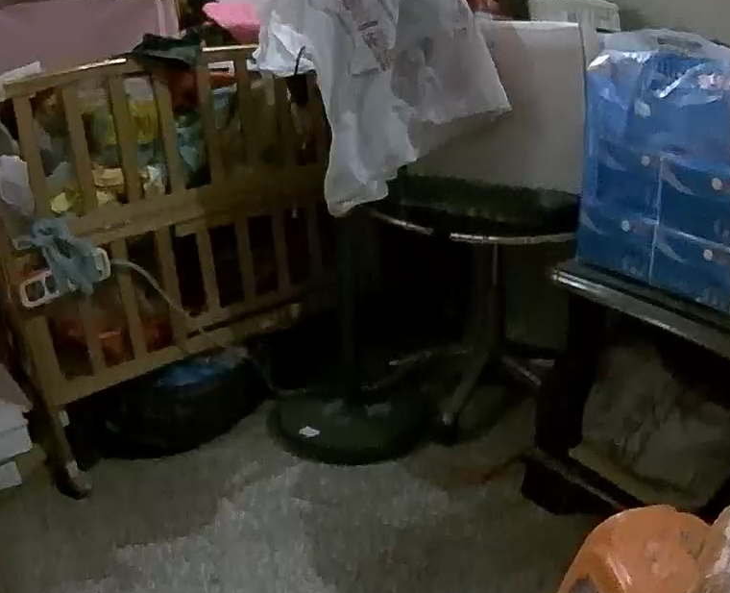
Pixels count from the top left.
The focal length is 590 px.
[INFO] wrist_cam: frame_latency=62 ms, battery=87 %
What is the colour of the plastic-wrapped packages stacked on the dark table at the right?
Blue
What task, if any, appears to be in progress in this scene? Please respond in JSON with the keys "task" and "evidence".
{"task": null, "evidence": "No gripper or hand is visible acting on anything; the view shows only a cluttered room."}
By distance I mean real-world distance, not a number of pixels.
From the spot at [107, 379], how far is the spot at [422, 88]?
80.7 centimetres.
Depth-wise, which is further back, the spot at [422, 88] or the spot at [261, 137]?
The spot at [261, 137].
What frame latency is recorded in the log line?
62 ms
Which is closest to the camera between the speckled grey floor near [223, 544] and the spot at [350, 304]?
The speckled grey floor near [223, 544].
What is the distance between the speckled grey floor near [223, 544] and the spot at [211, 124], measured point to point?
80.0 centimetres.
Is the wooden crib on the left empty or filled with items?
Filled with items
